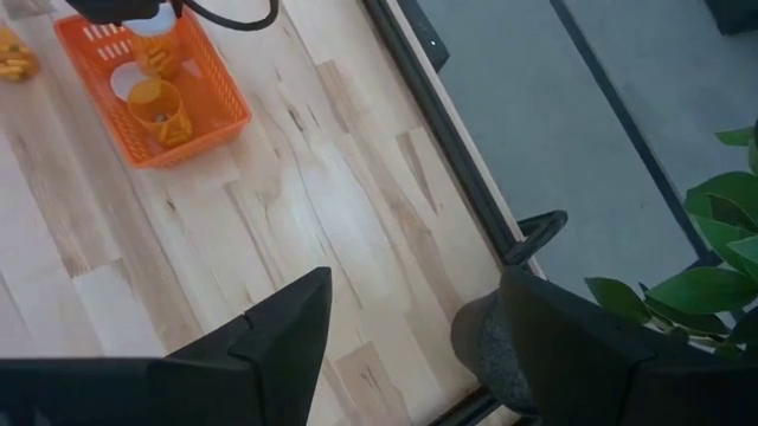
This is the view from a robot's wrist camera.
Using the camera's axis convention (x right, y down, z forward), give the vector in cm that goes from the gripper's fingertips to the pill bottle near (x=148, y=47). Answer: (-23.8, -18.3, 26.3)
